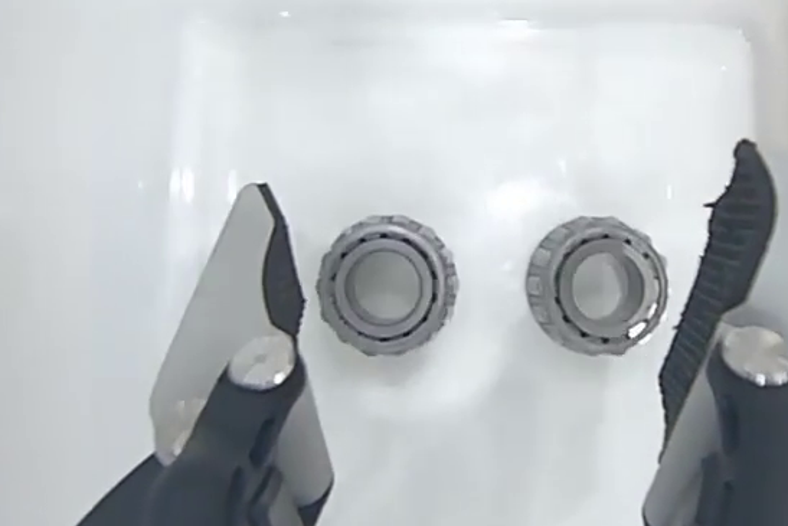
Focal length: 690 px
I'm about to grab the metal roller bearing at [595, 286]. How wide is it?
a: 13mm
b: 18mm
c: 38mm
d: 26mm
c
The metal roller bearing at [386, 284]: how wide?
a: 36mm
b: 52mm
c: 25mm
a
